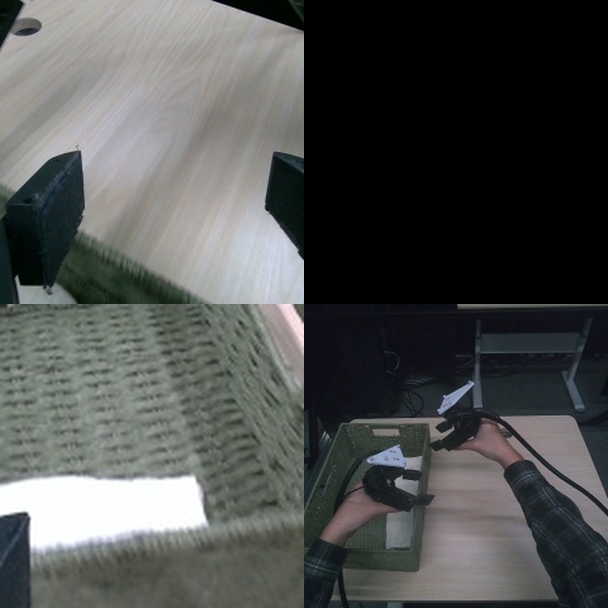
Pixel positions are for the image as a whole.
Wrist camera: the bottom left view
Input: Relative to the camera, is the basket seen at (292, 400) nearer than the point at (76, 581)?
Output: No.
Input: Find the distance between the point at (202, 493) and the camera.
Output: 12.4 inches.
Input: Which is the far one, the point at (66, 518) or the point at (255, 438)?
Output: The point at (255, 438).
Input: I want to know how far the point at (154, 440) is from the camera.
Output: 13.3 inches.
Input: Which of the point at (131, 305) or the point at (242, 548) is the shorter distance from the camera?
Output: The point at (242, 548).
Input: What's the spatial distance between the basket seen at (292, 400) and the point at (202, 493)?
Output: 2.9 inches.
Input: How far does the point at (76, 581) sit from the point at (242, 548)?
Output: 2.2 inches.
